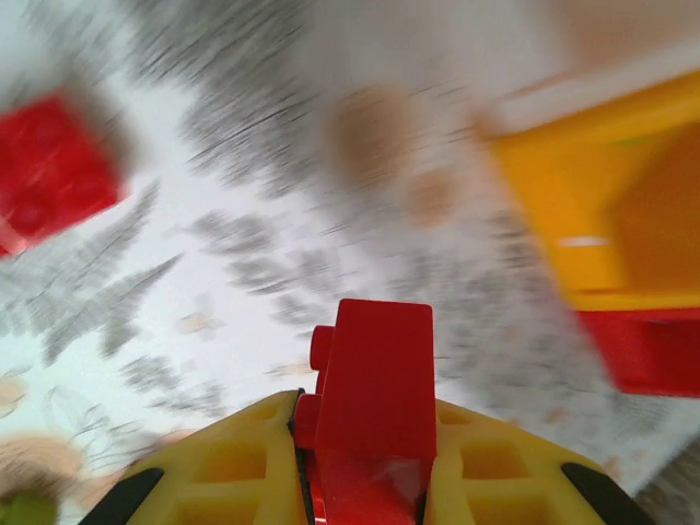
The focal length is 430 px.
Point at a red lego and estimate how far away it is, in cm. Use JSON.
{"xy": [371, 399], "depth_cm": 7.0}
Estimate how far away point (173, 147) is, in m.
0.14
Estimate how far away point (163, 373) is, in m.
0.18
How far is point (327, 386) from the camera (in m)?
0.07
